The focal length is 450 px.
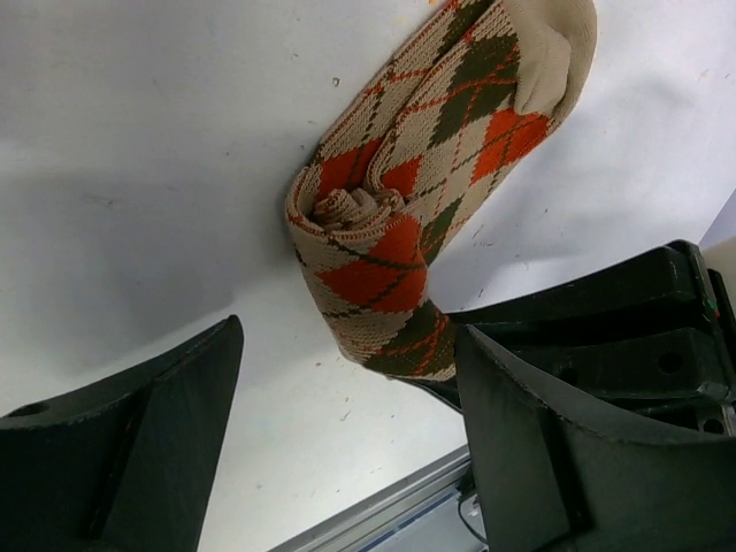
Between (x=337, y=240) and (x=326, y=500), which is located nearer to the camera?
(x=337, y=240)

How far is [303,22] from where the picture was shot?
0.13m

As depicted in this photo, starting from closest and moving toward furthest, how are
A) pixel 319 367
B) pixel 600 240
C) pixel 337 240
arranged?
1. pixel 337 240
2. pixel 319 367
3. pixel 600 240

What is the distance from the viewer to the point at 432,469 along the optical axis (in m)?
0.40

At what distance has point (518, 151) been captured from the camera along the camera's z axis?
0.20 metres

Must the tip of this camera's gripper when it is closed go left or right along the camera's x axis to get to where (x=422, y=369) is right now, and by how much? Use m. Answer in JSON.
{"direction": "right", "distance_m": 0.028}

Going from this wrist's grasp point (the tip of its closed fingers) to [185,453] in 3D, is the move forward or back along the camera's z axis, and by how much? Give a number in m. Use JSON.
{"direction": "back", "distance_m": 0.046}

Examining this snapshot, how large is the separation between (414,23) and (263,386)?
0.16 metres

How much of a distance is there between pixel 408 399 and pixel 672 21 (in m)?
0.27

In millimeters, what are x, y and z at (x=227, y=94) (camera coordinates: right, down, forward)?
(-39, -51, 124)

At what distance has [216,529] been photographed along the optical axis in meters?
0.24

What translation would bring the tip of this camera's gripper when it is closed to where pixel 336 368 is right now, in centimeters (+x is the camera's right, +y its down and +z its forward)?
(-0.9, 2.7, 7.7)

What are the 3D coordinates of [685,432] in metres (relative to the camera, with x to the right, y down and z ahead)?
(0.047, 0.022, 0.065)

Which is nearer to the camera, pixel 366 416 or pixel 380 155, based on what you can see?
pixel 380 155

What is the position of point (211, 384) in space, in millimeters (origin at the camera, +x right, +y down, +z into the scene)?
(-41, 28, 119)

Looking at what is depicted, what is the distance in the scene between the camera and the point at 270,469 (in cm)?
23.9

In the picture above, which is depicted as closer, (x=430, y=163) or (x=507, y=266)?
(x=430, y=163)

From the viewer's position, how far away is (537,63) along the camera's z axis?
17.3 centimetres

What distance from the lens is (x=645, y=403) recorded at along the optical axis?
152mm

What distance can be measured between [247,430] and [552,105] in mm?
203

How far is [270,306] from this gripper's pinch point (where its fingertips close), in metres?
0.04

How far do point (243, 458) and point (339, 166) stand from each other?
0.15 meters

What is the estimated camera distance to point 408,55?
5.88 inches

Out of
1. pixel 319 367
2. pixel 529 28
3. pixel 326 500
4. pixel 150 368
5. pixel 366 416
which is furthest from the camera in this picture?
pixel 326 500

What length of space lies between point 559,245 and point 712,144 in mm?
211

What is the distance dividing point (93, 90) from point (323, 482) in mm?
251

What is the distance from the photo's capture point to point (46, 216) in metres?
0.11
